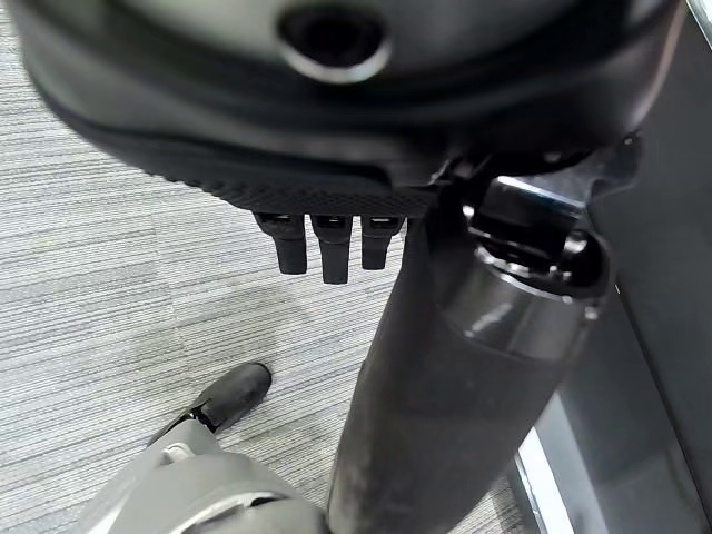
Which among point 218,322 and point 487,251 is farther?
point 218,322

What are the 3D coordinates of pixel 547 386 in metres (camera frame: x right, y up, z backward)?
(0.039, -0.024, -0.074)

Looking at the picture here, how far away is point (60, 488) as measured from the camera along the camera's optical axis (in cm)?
46.1

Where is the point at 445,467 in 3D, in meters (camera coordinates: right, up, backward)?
(0.021, -0.053, -0.095)

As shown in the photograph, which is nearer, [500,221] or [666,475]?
[500,221]

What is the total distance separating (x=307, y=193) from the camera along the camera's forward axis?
7.5 centimetres

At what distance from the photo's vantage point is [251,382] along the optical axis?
514 millimetres

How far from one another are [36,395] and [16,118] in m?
0.44

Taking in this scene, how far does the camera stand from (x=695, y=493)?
592 mm

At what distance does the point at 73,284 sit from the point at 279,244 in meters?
0.55

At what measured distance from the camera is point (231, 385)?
0.50 m

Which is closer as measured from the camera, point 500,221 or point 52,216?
point 500,221

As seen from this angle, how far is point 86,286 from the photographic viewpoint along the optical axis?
51.8cm

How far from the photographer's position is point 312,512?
6.52 inches

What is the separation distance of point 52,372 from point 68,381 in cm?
2.4

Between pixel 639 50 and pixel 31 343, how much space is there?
0.69m

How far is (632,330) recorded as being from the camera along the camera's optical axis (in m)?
0.62

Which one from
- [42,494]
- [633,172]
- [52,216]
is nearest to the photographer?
[633,172]

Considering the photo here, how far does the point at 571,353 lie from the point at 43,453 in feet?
2.21

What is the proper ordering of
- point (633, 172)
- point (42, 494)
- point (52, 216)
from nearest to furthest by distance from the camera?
point (633, 172)
point (42, 494)
point (52, 216)

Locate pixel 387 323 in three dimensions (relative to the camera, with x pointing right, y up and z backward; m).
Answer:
(0.005, -0.012, -0.095)

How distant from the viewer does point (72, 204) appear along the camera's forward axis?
1.760 feet

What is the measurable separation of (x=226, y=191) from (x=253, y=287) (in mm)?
545
